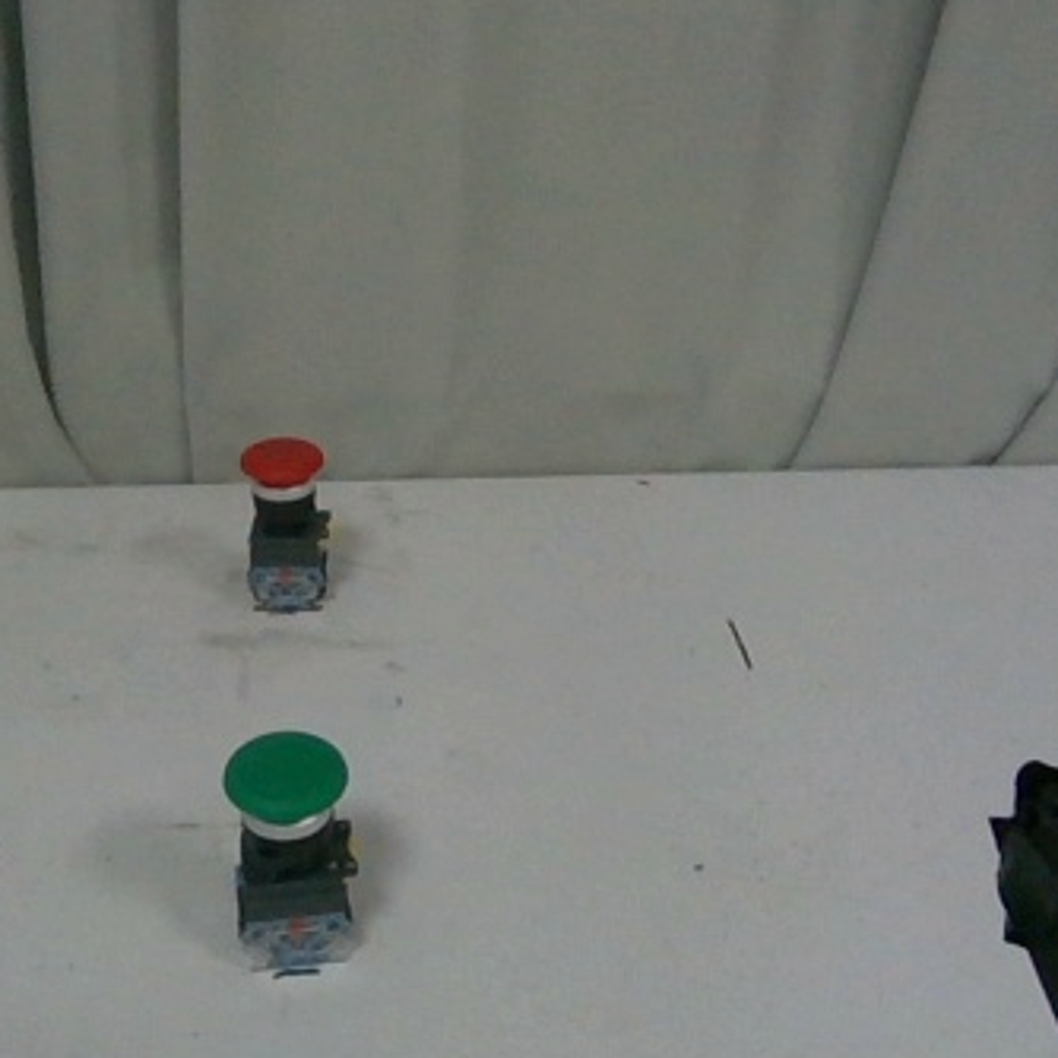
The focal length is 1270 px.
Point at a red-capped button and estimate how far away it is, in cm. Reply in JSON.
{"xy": [283, 460], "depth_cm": 56.7}
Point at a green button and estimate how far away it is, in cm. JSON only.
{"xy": [283, 777], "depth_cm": 38.3}
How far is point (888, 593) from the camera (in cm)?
59.8
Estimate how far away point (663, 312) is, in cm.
63.6
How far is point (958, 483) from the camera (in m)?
0.688
